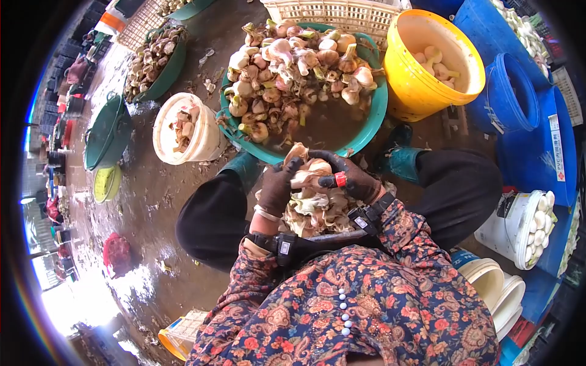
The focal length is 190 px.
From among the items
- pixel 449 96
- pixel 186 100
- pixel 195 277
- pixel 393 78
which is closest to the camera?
pixel 449 96

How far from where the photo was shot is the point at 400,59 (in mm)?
339

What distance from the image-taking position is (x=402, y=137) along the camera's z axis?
1.920ft

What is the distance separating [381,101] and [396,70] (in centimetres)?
12.0

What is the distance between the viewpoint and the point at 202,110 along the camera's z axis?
0.494m

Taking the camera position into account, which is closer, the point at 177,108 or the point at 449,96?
the point at 449,96

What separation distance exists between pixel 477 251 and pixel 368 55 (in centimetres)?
104.4

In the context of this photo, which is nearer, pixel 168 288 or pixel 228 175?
pixel 228 175

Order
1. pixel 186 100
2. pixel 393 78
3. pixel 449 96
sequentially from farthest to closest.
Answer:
1. pixel 186 100
2. pixel 393 78
3. pixel 449 96

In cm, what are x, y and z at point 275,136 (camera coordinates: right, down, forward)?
(-10.7, -15.4, 57.9)

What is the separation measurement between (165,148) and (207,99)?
1.026 feet

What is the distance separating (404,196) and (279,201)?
1.688 feet

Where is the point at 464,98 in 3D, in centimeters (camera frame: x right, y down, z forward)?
(38.8, -21.7, 30.8)

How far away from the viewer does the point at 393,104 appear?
580 millimetres

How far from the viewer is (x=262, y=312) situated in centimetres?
18.7

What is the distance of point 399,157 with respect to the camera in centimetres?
47.3

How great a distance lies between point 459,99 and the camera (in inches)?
12.47

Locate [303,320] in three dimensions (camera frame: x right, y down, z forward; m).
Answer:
(-0.006, 0.160, 0.180)

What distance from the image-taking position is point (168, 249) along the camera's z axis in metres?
0.834

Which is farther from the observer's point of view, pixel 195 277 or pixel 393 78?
pixel 195 277

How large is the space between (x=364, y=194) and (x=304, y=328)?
0.866ft

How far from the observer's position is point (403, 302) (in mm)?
151

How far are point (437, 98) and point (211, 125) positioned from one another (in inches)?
27.07
